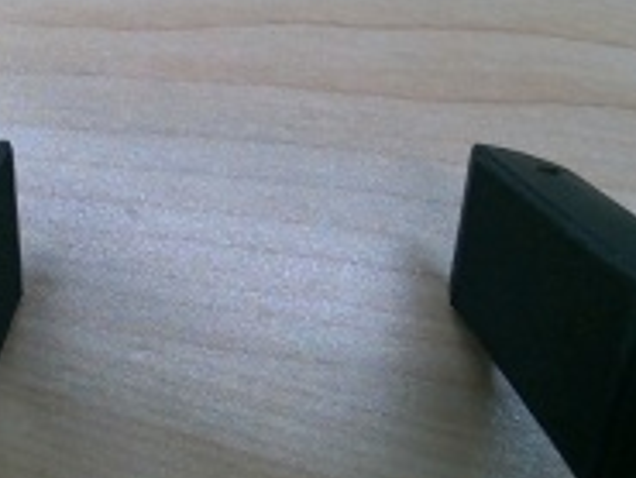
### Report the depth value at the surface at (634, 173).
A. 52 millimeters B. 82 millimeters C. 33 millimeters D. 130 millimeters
D.

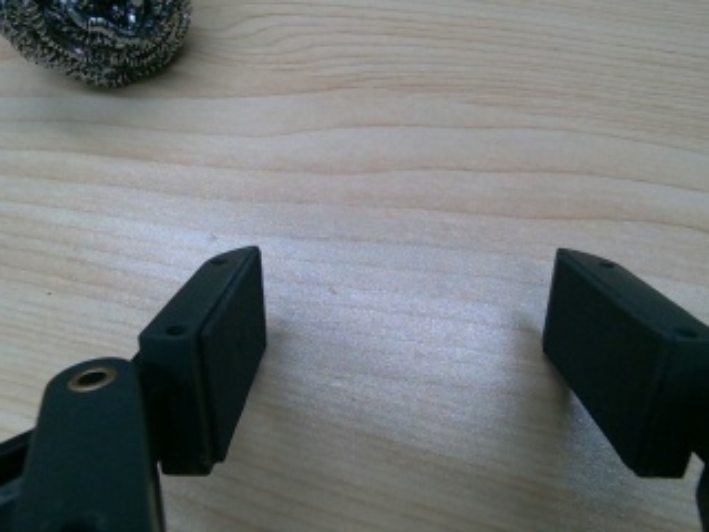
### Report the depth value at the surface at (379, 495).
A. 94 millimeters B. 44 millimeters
A.

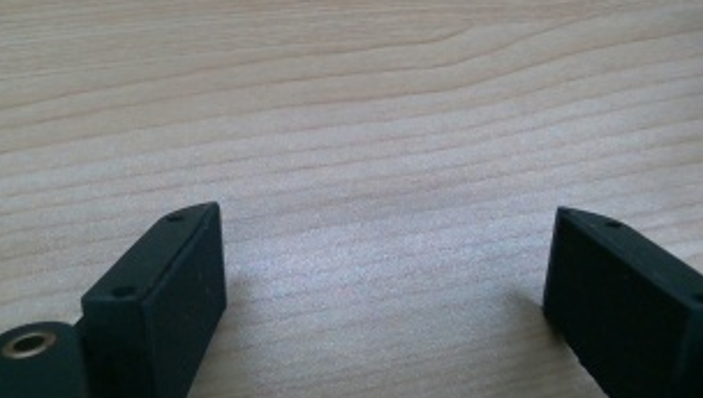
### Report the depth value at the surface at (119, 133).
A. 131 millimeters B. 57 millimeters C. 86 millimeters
A.

